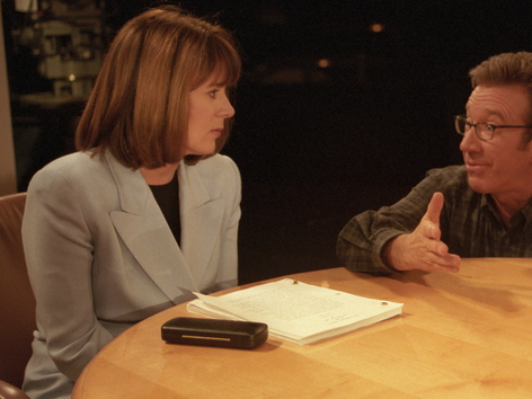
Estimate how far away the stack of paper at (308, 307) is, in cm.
128.2
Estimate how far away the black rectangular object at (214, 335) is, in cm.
114.1
